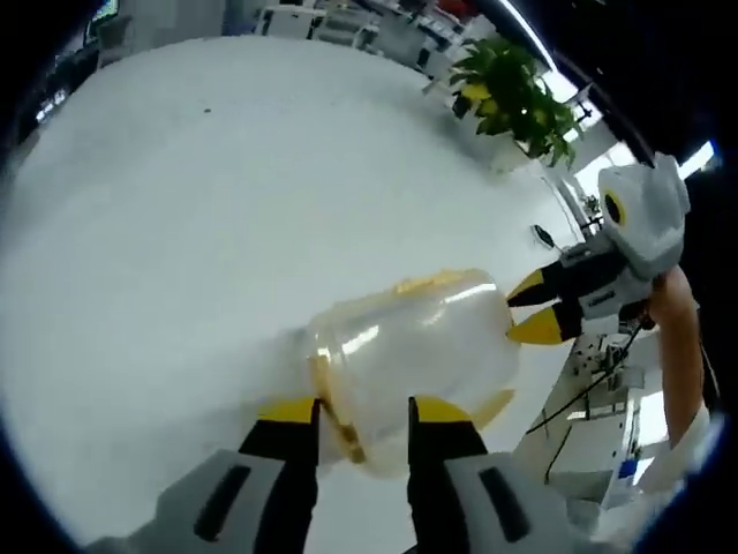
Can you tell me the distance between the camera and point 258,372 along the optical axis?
162 mm

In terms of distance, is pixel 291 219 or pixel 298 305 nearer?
pixel 298 305

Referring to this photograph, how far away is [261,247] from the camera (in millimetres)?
198

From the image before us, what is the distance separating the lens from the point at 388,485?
16.3 centimetres

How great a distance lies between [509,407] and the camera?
25.6 cm

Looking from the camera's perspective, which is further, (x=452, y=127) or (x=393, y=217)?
(x=452, y=127)

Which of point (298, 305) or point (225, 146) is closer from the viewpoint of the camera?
point (298, 305)

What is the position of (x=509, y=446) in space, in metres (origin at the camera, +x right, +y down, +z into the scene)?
(0.196, 0.215, 0.233)

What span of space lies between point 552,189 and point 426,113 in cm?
108.6

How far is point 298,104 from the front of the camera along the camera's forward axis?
29.7 cm

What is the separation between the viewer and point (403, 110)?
44.1 centimetres

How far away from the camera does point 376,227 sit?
0.859 ft

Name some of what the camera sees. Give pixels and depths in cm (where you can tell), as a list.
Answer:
- clear container (415, 352)
- white table (173, 208): 17.0 cm

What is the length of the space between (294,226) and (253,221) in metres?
0.04

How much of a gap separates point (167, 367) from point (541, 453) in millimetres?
2370

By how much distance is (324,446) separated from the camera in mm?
159

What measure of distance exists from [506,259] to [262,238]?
1.258 feet

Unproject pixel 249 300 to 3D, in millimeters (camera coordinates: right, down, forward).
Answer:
(-91, 11, 179)
